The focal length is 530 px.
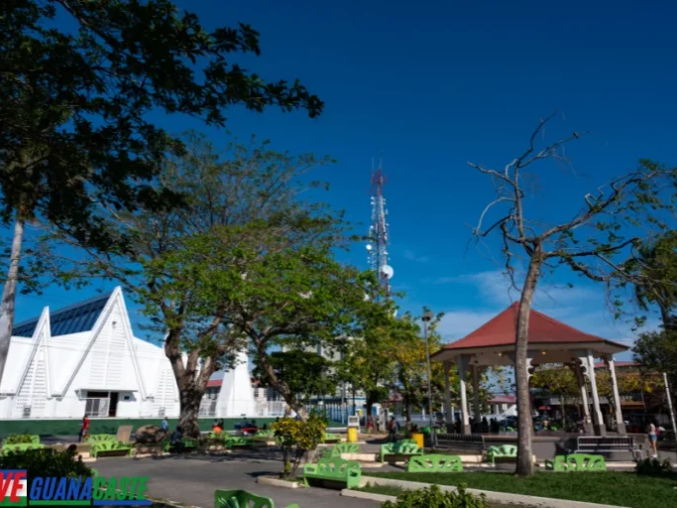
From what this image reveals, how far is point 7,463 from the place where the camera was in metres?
8.51

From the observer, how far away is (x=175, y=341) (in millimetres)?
22649

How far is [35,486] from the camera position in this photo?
756cm

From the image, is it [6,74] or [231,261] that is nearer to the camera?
[6,74]

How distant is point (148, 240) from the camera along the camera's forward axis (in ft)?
71.2

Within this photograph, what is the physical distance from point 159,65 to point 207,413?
4795cm

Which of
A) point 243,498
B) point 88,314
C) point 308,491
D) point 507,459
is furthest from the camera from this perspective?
point 88,314

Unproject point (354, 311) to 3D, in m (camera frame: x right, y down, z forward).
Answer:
(0.53, 1.92, 17.93)

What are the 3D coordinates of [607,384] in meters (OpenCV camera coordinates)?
(20.77, 10.09, 41.39)

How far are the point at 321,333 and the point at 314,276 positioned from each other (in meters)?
2.07

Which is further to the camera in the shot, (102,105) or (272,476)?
(272,476)

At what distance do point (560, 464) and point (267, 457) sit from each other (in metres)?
10.8

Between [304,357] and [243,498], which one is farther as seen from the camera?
[304,357]

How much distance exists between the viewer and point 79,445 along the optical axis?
901 inches

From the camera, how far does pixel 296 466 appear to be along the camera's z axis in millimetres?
14174

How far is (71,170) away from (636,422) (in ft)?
155

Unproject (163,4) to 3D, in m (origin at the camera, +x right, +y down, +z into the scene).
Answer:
(-1.95, -2.76, 5.87)

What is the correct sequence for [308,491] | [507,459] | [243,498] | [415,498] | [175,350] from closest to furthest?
1. [415,498]
2. [243,498]
3. [308,491]
4. [507,459]
5. [175,350]

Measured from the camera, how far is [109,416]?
43.8m

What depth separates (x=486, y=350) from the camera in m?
21.3

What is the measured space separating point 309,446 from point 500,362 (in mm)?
14241

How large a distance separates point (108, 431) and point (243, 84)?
3586cm

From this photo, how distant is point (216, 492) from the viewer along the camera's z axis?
22.8ft
